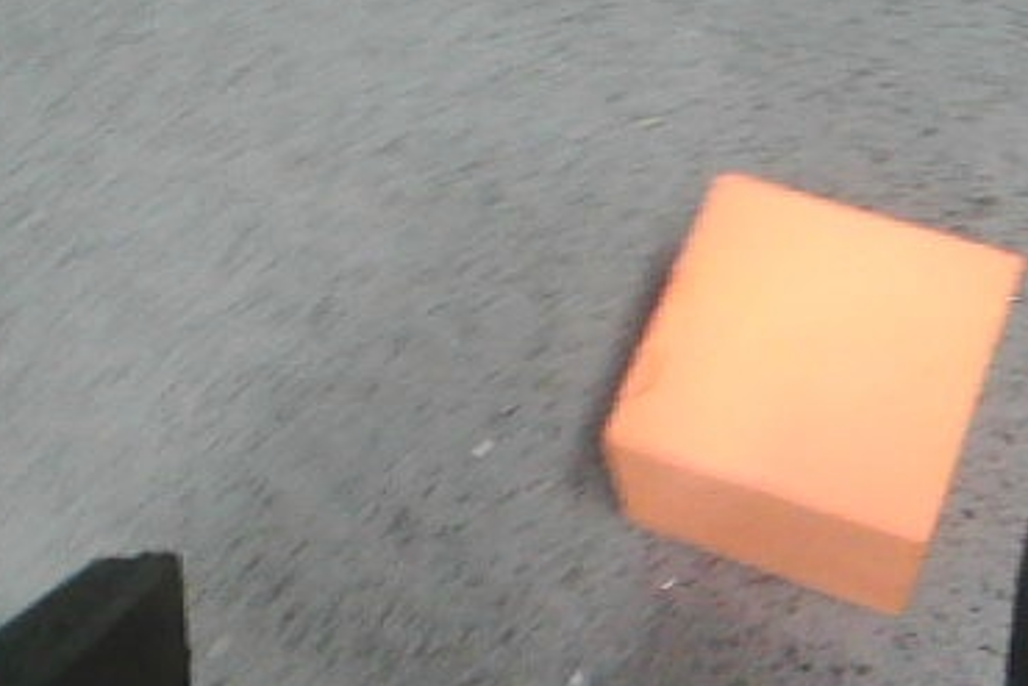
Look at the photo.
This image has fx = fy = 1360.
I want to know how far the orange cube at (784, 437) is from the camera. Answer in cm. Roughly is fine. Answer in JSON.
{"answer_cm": 25}
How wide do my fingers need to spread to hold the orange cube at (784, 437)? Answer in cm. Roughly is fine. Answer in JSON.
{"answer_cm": 6}
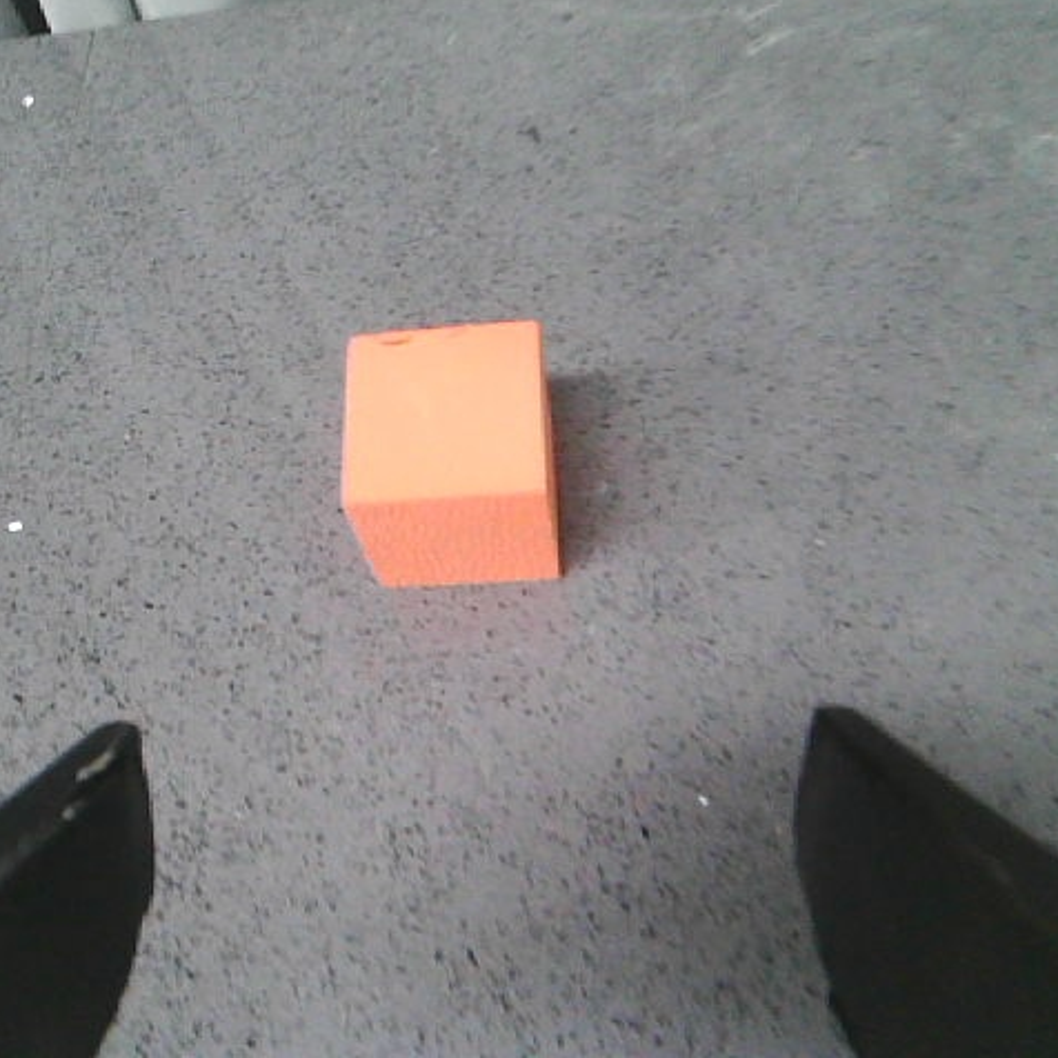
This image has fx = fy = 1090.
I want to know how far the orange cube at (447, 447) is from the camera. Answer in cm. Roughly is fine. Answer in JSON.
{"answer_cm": 32}
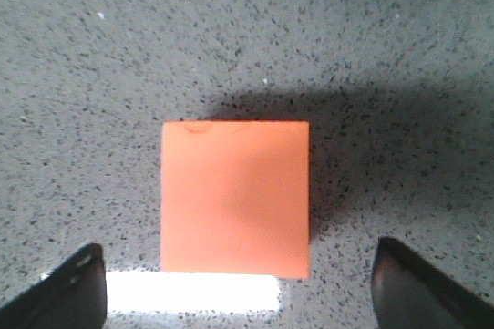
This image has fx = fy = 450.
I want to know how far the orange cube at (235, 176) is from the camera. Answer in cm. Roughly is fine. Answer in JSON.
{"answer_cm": 18}
